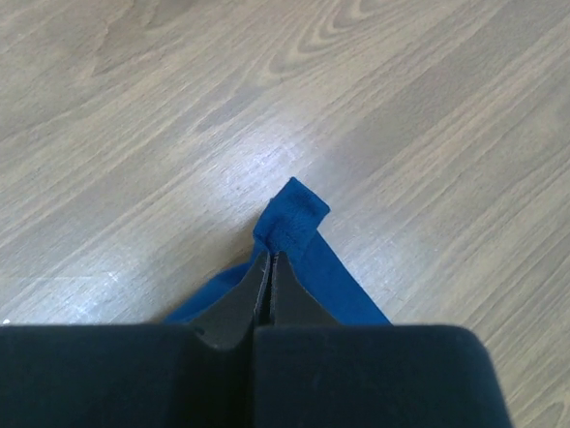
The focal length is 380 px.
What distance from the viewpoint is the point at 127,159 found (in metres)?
0.21

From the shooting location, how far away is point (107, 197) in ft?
0.68

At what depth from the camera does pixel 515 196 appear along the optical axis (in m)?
0.25

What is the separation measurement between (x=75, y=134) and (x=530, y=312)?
0.994 feet

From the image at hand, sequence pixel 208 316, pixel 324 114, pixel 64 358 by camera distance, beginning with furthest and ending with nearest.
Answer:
pixel 324 114
pixel 208 316
pixel 64 358

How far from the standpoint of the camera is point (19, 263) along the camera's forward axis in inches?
7.80

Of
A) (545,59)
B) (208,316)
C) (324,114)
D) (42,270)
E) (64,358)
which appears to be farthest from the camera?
(545,59)

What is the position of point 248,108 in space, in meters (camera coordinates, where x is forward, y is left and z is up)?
(0.224, 0.022, 0.062)

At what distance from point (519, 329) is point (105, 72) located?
302 millimetres

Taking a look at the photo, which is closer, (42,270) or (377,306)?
(42,270)

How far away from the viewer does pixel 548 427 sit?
0.817ft

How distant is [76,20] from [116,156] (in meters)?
0.08

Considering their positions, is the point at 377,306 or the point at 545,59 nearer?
the point at 377,306

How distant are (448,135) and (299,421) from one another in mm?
251

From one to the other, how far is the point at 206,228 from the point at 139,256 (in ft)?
0.13

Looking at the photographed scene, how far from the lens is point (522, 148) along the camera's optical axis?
25.6 cm

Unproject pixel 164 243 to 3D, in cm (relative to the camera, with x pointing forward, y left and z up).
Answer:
(21.1, 6.7, -1.6)

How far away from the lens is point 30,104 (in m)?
0.20

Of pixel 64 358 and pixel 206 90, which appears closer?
pixel 64 358

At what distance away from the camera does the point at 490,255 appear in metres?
0.25

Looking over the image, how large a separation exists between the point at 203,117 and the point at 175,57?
1.50 inches

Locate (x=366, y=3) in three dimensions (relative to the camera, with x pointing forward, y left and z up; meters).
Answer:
(0.240, -0.052, 0.135)

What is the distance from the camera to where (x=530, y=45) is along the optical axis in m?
0.26
